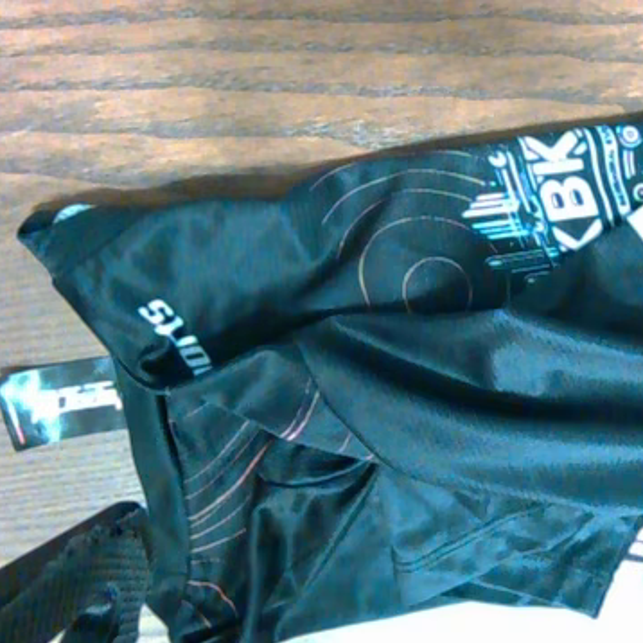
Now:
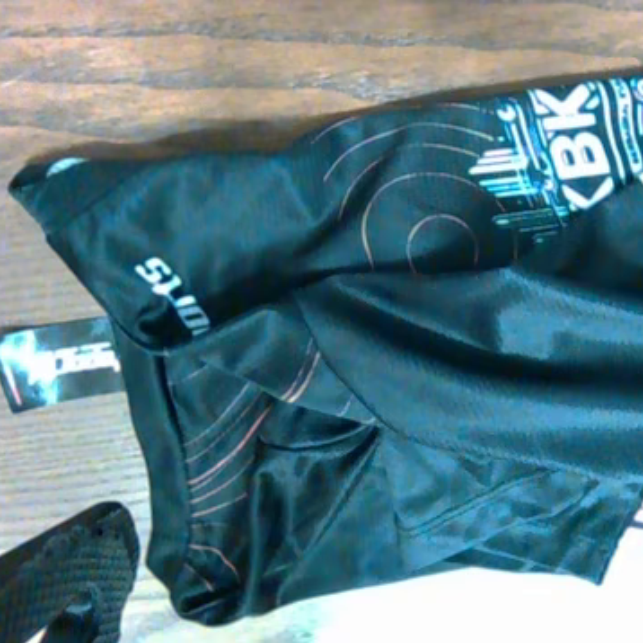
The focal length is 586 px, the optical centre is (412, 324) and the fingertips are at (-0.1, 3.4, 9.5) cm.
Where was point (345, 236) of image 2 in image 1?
[343, 278]
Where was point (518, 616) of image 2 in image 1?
out of view
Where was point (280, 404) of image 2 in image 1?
[279, 441]
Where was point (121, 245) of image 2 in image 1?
[125, 287]
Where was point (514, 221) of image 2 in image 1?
[506, 262]
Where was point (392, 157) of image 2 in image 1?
[387, 201]
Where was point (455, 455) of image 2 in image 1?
[451, 490]
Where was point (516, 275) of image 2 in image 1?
[509, 316]
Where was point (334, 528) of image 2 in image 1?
[332, 564]
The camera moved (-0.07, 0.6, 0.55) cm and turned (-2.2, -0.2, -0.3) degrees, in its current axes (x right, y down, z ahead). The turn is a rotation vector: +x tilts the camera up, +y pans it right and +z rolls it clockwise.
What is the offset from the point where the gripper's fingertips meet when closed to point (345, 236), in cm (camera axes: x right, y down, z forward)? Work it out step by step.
Same point in image 1: (343, 278)
Lens distortion: small
Corrected for the turn = (343, 278) rotated by (2.2, 0.2, 0.3) degrees = (345, 255)
Disparity in y = 255 - 236 = 19 px
Pixels from centre = 255 - 324 = -69 px
Depth = (focal length * move down - pixels from centre * move ahead) / disparity = (586 * 0.6 - (-69) * 0.55) / 19 = (351.6 - (-37.95)) / 19 = 389.55 / 19 = 20.5 cm
Right of the camera = (x - centre x) * depth / focal length = (345 - 412) * 20.5 / 586 = -2.3 cm
Down from the camera = (y - centre y) * depth / focal length = (236 - 324) * 20.5 / 586 = -3.1 cm
Offset = (right, down, depth) - fingertips = (-2.3, -3.1, 20.5) - (-0.1, 3.4, 9.5) = (-2.2, -6.5, 11.0) cm
Between the fingers? no
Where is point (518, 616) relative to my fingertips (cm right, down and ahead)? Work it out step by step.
Same point in image 1: out of view, so can't triangulate
Estimated depth ≈ 26.7 cm
Right of the camera ≈ 4.9 cm
Down from the camera ≈ 13.5 cm
Offset = (right, down, depth) - fingertips = (4.9, 13.5, 26.7) - (-0.1, 3.4, 9.5) = (5.0, 10.1, 17.2) cm
Between the fingers? no
